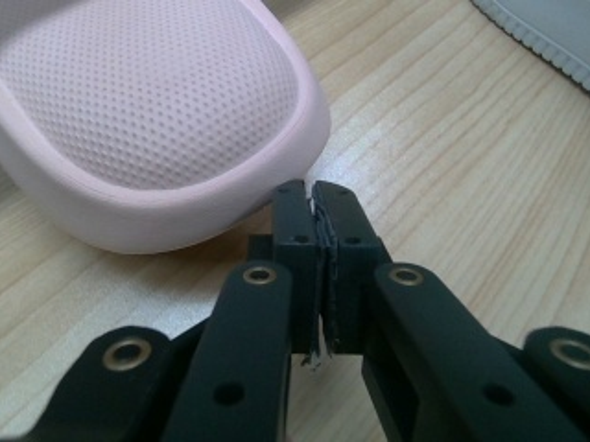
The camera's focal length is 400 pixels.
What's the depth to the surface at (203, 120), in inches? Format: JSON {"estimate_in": 3.4}
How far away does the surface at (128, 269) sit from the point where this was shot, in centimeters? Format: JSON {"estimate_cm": 11.9}
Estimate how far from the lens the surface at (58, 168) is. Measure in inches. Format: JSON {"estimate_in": 3.3}
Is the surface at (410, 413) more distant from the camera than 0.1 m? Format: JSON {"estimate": false}
